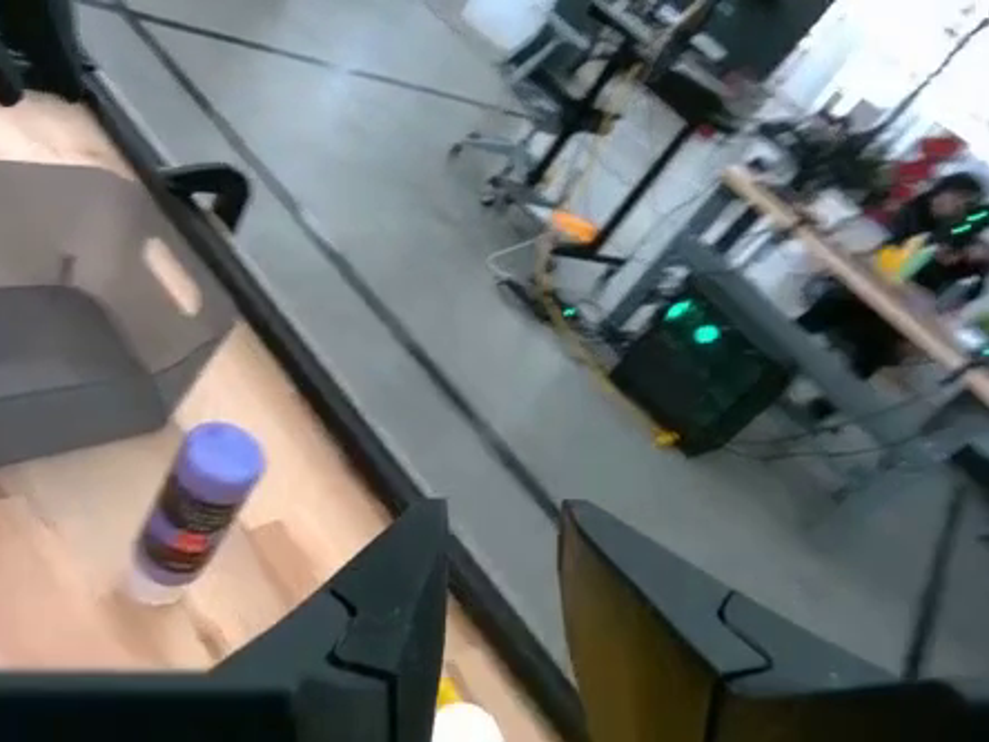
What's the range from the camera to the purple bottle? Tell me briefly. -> The purple bottle sits about 28 cm away.
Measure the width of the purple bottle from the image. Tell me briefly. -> Roughly 3 cm.
